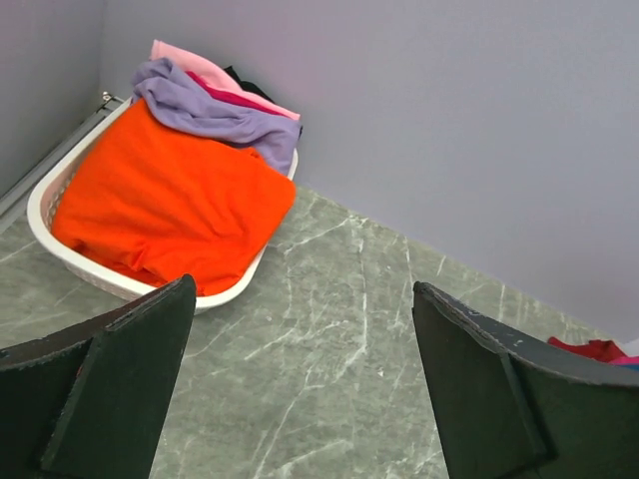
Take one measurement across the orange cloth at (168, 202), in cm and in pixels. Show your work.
Physical size ~ 21.7 cm
Edges: (82, 164), (264, 245)
Apparent size = sqrt((264 - 82)**2 + (245 - 164)**2) = 199 px
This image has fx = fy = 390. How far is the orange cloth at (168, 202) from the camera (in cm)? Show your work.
Distance from the camera = focal length * physical size / apparent size = 390 * 21.7 / 199 = 42.5 cm
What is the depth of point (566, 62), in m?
0.501
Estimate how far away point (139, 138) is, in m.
0.448
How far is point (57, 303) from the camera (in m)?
0.421
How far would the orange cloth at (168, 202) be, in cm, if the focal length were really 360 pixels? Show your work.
Distance from the camera = focal length * physical size / apparent size = 360 * 21.7 / 199 = 39.3 cm
